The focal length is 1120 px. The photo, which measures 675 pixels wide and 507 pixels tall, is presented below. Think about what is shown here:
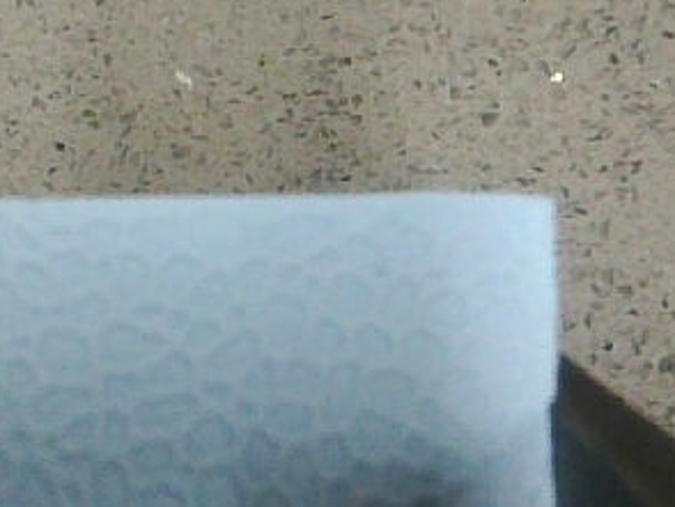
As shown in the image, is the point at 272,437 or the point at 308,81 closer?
the point at 272,437

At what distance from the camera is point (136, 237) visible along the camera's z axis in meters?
0.091

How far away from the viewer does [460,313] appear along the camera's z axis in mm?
96

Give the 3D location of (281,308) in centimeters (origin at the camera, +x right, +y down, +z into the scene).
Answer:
(-0.5, 0.4, 9.3)

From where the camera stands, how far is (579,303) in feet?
0.718

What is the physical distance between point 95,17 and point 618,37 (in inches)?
4.46

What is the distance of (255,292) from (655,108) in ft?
0.491

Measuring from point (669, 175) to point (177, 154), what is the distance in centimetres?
9.8

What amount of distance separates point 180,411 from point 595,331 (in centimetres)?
14.0

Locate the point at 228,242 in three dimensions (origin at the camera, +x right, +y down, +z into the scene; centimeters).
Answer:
(-0.9, -0.1, 9.2)

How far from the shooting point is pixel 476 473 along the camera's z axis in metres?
0.095

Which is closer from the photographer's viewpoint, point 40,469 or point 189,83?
point 40,469

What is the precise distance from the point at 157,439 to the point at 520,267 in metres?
0.034

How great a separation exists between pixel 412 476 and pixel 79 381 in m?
0.028

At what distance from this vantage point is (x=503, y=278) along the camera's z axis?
0.099 m

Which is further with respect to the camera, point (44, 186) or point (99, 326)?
point (44, 186)

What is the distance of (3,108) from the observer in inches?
9.88

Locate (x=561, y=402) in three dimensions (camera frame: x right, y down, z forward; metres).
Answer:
(0.019, 0.013, 0.101)

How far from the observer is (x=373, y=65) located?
23.5 cm

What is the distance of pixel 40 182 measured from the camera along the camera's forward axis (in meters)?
0.246

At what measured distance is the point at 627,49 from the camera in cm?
22.6
